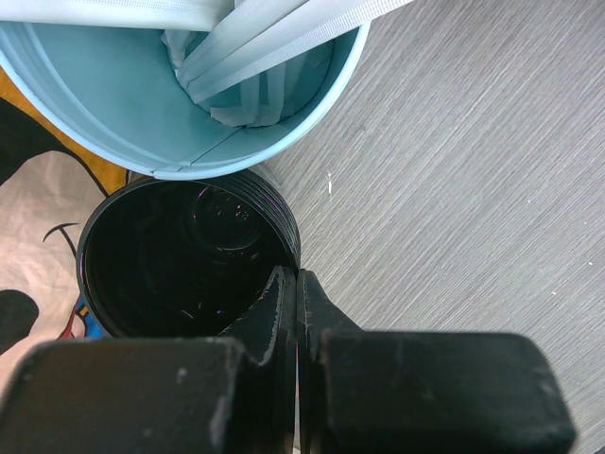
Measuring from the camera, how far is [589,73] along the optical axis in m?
0.240

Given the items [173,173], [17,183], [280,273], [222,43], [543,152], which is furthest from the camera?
[543,152]

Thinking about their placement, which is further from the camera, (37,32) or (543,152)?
(543,152)

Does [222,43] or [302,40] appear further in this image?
[222,43]

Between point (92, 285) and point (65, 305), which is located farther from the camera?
point (65, 305)

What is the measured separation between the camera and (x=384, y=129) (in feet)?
0.828

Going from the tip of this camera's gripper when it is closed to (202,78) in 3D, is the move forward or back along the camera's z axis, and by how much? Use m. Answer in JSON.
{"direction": "forward", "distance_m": 0.041}

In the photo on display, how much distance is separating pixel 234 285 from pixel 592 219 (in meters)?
0.267

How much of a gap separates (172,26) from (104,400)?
0.144m

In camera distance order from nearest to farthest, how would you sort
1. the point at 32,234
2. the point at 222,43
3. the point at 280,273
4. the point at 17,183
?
1. the point at 280,273
2. the point at 222,43
3. the point at 17,183
4. the point at 32,234

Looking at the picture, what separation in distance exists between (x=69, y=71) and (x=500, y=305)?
0.320 meters

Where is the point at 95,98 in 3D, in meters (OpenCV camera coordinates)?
(-0.070, -0.044, 0.123)

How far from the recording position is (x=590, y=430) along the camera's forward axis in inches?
13.81

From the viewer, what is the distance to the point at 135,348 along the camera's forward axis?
1.31 inches

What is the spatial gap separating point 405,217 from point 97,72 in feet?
0.697

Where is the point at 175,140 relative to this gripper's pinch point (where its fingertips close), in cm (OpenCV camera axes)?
(-4.8, -5.4, 0.0)

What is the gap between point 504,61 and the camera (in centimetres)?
23.7

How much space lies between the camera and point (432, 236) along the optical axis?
280 millimetres

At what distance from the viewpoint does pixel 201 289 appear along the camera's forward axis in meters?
0.200

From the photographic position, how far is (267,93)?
0.750ft

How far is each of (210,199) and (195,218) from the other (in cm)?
1.5

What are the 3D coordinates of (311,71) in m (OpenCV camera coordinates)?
(0.005, -0.096, 0.225)

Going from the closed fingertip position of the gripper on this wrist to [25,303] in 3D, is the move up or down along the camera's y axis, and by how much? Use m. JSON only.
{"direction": "down", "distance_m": 0.021}

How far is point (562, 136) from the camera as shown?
0.254 meters

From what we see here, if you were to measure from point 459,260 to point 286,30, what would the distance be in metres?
0.230

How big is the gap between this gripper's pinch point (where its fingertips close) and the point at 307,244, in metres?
0.133

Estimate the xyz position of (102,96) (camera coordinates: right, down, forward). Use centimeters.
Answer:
(-6.9, -4.6, 12.7)
